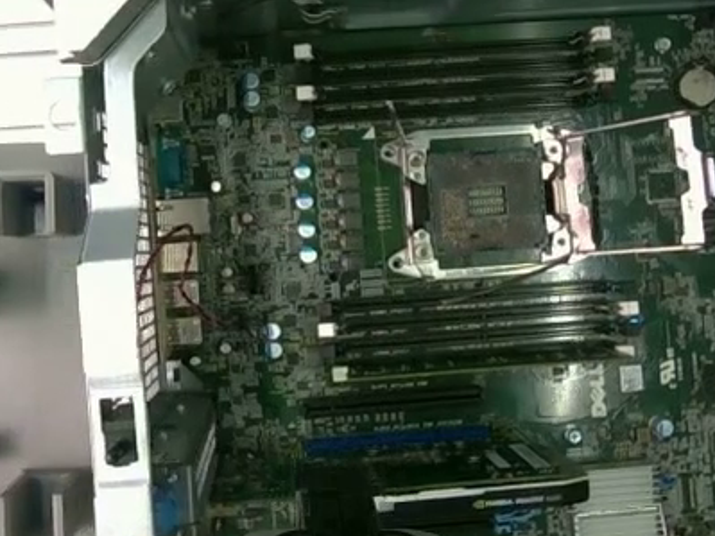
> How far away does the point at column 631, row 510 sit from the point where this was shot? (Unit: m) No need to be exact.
Looks like 0.37 m.
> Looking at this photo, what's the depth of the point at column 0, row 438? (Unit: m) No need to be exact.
Estimated at 0.35 m.
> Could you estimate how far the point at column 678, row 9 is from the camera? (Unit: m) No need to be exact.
0.38 m from the camera.
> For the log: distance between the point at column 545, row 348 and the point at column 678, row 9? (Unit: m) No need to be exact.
Somewhere around 0.19 m.
